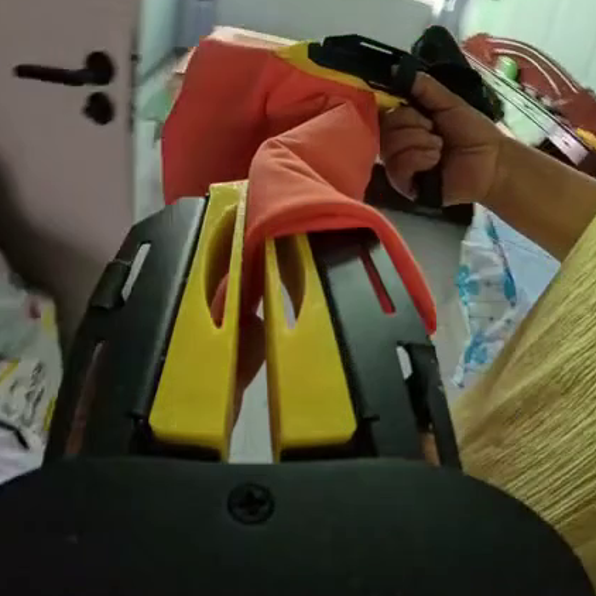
1. Depth to the spot at [319, 417], please. Give it in centimeters.
The image puts the spot at [319, 417] at a depth of 7.3 centimeters.
2. Depth to the spot at [72, 511], please. Give it in centimeters.
The image puts the spot at [72, 511] at a depth of 5.0 centimeters.
3. Depth to the spot at [358, 514], please. Give it in centimeters.
The image puts the spot at [358, 514] at a depth of 5.6 centimeters.
4. Depth to the spot at [242, 480], please. Give it in centimeters.
The image puts the spot at [242, 480] at a depth of 5.7 centimeters.
5. Depth to the spot at [64, 478], please. Give it in centimeters.
The image puts the spot at [64, 478] at a depth of 5.3 centimeters.
6. Depth to the spot at [92, 478], please. Give it in centimeters.
The image puts the spot at [92, 478] at a depth of 5.4 centimeters.
7. Report the depth value at the spot at [108, 485]. Give it in centimeters.
The image puts the spot at [108, 485] at a depth of 5.3 centimeters.
